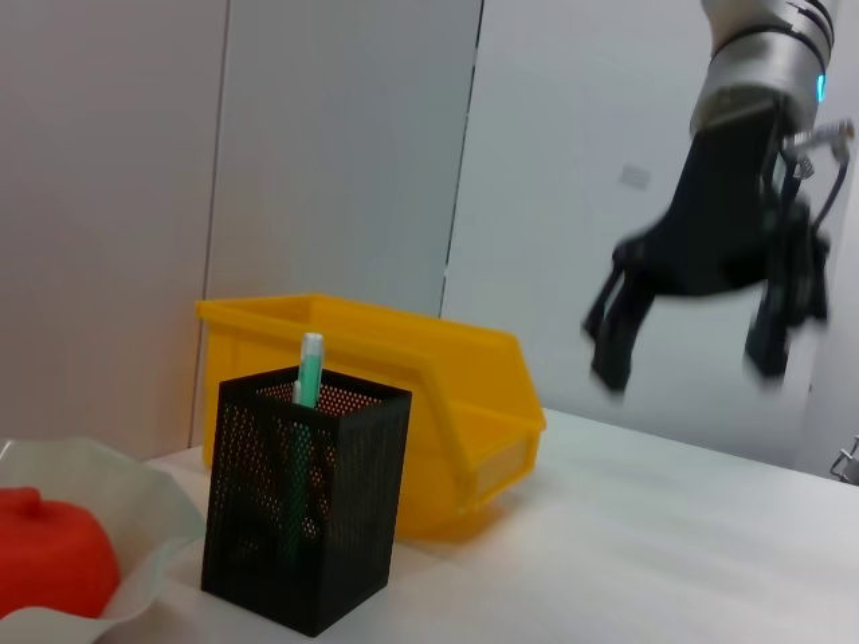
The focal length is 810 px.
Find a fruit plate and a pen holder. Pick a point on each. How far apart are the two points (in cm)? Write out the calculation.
Fruit plate: pixel (148, 517), depth ~ 40.2 cm
Pen holder: pixel (305, 479), depth ~ 38.1 cm
Gap across the image ~ 8.2 cm
Depth gap = 40.2 - 38.1 = 2.1 cm
Distance = sqrt(gap across the image**2 + depth gap**2) = sqrt(8.2**2 + 2.1**2) = 8.5 cm
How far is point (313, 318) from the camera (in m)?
0.665
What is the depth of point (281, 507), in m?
0.389
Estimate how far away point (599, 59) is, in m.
0.869
